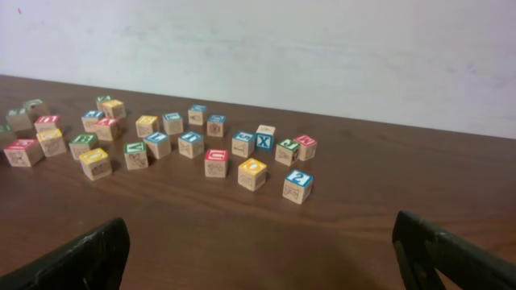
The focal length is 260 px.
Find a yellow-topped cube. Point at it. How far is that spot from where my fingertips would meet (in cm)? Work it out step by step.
Where the fingertips would meet: pixel (254, 239), depth ≈ 9.5 cm
Yellow-topped cube: pixel (251, 168), depth ≈ 36.3 cm
Forward = object depth - fingertip depth = 36.3 - 9.5 = 26.8 cm
Right of the fingertips ≈ -0.4 cm
Down from the fingertips ≈ 0.0 cm
Total distance = √(forward² + right² + down²) = √(26.8² + (-0.4)² + 0.0²) = 26.8 cm
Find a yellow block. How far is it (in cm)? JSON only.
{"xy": [97, 154], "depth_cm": 36.9}
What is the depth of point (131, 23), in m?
0.586
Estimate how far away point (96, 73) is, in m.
0.665
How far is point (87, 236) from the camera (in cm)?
7.7
